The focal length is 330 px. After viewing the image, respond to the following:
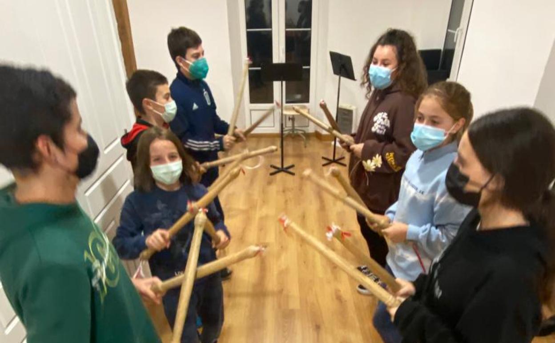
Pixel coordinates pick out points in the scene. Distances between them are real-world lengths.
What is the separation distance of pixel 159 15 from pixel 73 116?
147 inches

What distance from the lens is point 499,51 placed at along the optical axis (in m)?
2.06

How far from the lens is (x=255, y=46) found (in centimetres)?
472

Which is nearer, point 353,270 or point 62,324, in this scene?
point 62,324

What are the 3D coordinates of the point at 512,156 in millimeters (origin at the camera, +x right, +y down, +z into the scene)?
(535, -35, 754)

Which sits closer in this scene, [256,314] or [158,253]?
[158,253]

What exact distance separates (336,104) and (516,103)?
2.90 m

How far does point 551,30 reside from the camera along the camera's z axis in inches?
67.1

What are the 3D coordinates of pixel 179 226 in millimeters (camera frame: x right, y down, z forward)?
(-404, 229, 1375)

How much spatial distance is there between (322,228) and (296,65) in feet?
6.11

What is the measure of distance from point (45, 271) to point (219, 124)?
188 centimetres

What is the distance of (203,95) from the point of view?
2240 millimetres

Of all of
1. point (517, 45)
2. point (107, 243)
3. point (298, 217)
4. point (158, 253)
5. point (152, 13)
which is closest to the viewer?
point (107, 243)

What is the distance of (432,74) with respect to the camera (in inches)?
164

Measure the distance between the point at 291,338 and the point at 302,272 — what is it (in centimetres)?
57

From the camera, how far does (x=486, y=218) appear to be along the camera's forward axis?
2.79ft

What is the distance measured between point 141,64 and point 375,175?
345 cm

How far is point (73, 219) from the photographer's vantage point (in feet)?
2.56

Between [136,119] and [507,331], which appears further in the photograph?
[136,119]

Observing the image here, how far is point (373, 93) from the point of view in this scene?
6.27 ft

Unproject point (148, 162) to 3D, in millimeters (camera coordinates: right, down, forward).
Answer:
(-553, -39, 1425)

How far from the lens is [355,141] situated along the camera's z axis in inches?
81.9

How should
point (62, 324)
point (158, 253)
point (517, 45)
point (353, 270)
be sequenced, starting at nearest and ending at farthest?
point (62, 324) < point (353, 270) < point (158, 253) < point (517, 45)
